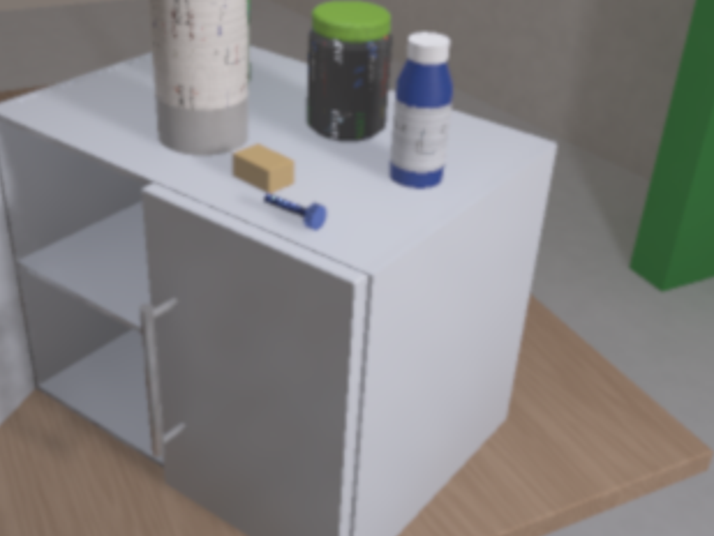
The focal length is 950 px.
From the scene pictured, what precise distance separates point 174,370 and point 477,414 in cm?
29.9

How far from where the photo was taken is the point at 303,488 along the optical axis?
759 mm

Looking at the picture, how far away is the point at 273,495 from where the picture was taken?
78.9cm

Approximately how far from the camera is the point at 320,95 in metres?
0.794

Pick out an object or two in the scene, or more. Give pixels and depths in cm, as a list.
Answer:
- block [264, 169]: 71.7 cm
- bottle [421, 114]: 71.3 cm
- jar [347, 70]: 77.3 cm

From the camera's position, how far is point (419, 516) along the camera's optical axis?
874 mm

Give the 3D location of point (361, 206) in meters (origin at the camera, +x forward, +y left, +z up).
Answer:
(0.717, -0.004, 0.046)

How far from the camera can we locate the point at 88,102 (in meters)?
0.855

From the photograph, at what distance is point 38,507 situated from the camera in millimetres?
859

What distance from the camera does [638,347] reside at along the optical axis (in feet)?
8.894

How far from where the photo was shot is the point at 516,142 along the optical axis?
0.832 metres

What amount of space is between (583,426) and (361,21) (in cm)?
48.9

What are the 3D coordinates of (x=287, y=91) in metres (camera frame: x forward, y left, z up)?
(0.902, 0.065, 0.167)
